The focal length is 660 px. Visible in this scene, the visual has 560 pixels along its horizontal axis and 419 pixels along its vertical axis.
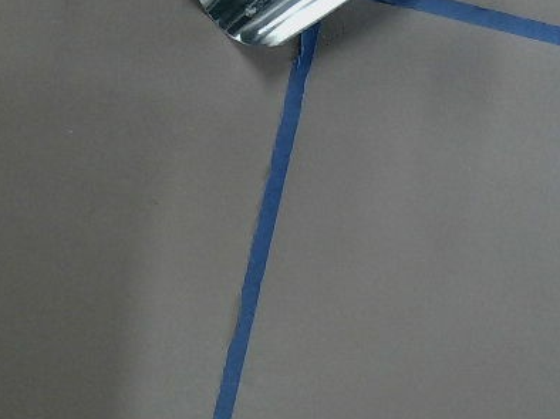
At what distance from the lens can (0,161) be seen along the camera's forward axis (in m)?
0.35

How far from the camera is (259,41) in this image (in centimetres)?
33.9

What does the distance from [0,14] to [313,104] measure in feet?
0.56

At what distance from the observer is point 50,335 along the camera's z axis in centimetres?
36.0

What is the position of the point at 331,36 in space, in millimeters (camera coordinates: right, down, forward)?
(28, -94, 354)

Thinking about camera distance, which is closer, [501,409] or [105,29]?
[105,29]

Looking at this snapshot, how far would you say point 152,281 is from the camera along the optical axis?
36.0 centimetres

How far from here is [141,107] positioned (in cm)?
35.2

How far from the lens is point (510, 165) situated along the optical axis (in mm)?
364

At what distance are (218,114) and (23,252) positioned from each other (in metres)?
0.13

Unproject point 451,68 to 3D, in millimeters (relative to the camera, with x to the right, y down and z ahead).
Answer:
(94, -77, 358)

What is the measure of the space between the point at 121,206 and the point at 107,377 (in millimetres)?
94

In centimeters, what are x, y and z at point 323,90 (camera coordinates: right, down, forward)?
(2.4, -6.5, 35.6)

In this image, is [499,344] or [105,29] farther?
[499,344]

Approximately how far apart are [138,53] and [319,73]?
0.319 ft

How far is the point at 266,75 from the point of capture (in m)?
0.35

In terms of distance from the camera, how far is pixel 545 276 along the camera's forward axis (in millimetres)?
371

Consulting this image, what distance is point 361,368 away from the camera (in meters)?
0.37

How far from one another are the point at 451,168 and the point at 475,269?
0.192 feet

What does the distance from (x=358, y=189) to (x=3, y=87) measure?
197mm
